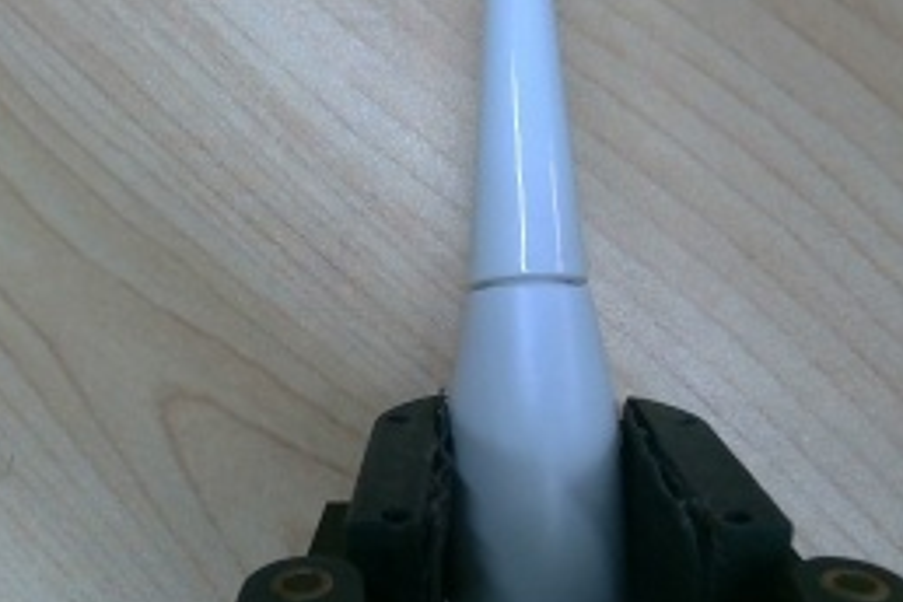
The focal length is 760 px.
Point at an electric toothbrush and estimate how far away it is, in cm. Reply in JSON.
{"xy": [526, 344], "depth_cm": 8.4}
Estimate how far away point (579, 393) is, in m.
0.085
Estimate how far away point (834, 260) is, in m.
0.113
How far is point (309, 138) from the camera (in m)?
0.114
